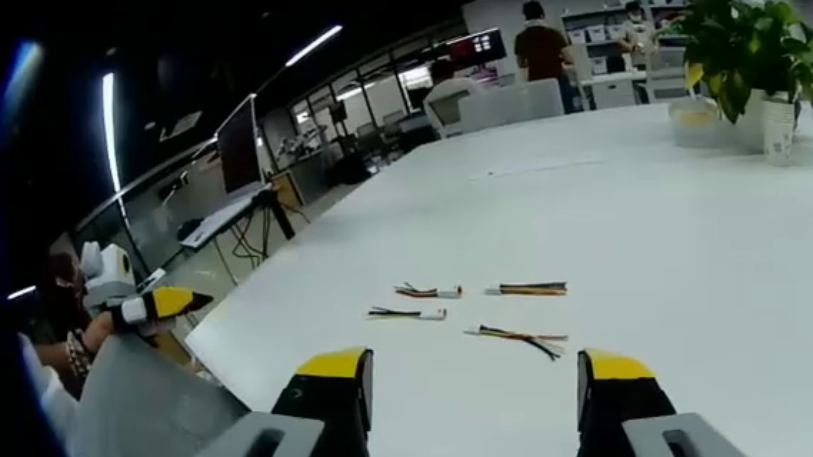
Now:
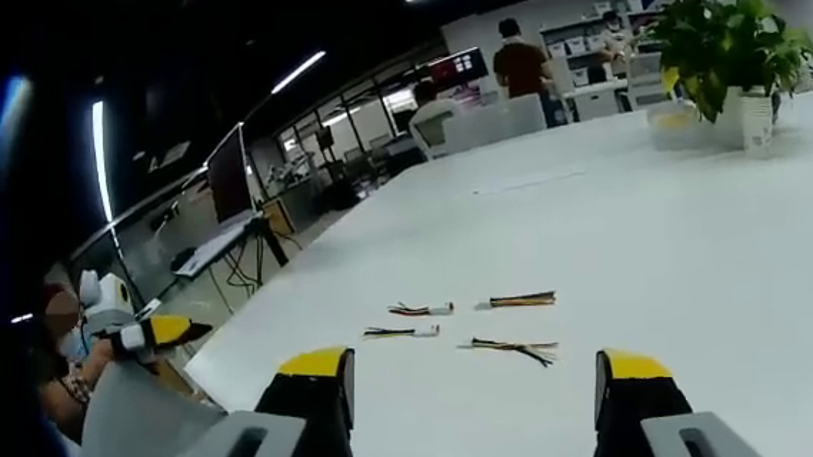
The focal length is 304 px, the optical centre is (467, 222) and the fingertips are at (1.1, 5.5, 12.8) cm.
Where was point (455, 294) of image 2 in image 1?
[464, 278]
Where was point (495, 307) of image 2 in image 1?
[504, 294]
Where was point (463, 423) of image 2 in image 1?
[466, 413]
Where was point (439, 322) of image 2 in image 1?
[446, 305]
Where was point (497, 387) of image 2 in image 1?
[503, 378]
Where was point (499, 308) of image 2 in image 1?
[508, 295]
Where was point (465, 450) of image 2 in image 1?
[466, 442]
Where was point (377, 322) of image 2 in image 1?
[383, 301]
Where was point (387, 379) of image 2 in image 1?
[394, 363]
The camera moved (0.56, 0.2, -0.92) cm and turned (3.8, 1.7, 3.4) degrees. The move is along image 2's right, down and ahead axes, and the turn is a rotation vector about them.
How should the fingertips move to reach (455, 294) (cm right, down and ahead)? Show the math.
Same point in image 1: (464, 278)
Lens distortion: small
With the camera's turn undone = (464, 278) rotated by (-3.8, -1.7, -3.4) degrees = (459, 300)
Disparity in y = 300 - 294 = 6 px, too small to triangulate
Depth by eye ~ 34.8 cm
Right of the camera ~ -1.4 cm
Down from the camera ~ 8.5 cm
From the fingertips = (right, down, depth) - fingertips = (-1.4, 8.5, 34.8) - (1.1, 5.5, 12.8) = (-2.5, 3.0, 22.0) cm
If I closed now, would that point be between the fingertips? no
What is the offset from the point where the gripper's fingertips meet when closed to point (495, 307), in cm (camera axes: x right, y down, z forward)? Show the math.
Same point in image 1: (504, 294)
Lens distortion: small
With the camera's turn undone = (504, 294) rotated by (-3.8, -1.7, -3.4) degrees = (500, 313)
Disparity in y = 313 - 307 = 6 px, too small to triangulate
Depth by eye ~ 30.3 cm
Right of the camera ~ 2.9 cm
Down from the camera ~ 8.8 cm
From the fingertips = (right, down, depth) - fingertips = (2.9, 8.8, 30.3) - (1.1, 5.5, 12.8) = (1.8, 3.3, 17.5) cm
If I closed now, would that point be between the fingertips? no
